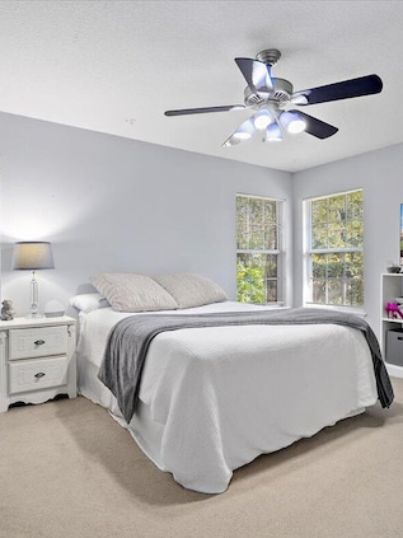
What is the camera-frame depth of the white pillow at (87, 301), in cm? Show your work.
Edge pixels: (71, 305), (106, 300)
Physical size parallel to the image plane ~ 32.5 cm
Size in pixels = sqrt((106 - 71)**2 + (305 - 300)**2) = 35 px
Focal length ~ 390 px
Distance from the camera = focal length * physical size / size in pixels = 390 * 32.5 / 35 = 362.1 cm
